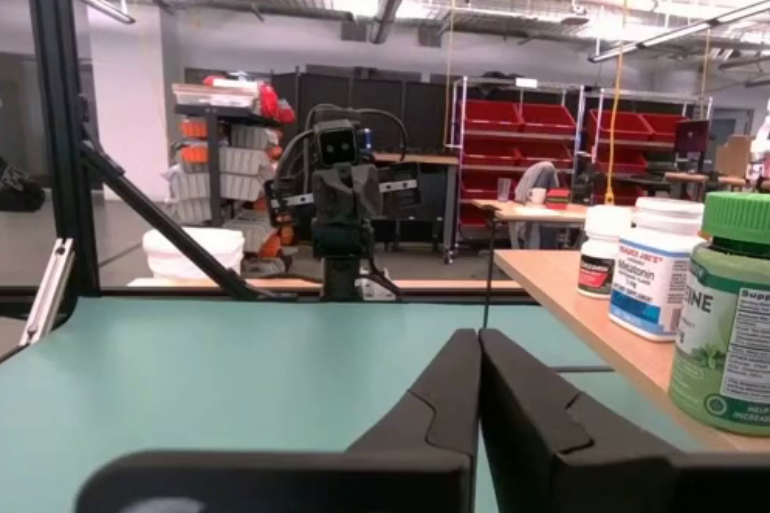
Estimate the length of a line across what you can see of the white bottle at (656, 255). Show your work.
True span ≈ 8.3 cm
Endpoints: (635, 331), (672, 200)
Apparent span = sqrt((672 - 635)^2 + (331 - 200)^2) = 136 px
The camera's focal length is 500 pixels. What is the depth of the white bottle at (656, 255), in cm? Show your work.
Depth = focal length * true span / apparent span = 500 * 8.3 / 136 = 30.5 cm
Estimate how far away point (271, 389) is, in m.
0.514
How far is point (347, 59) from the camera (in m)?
4.824
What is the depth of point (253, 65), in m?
4.736
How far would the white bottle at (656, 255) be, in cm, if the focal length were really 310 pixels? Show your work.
Depth = focal length * true span / apparent span = 310 * 8.3 / 136 = 18.9 cm
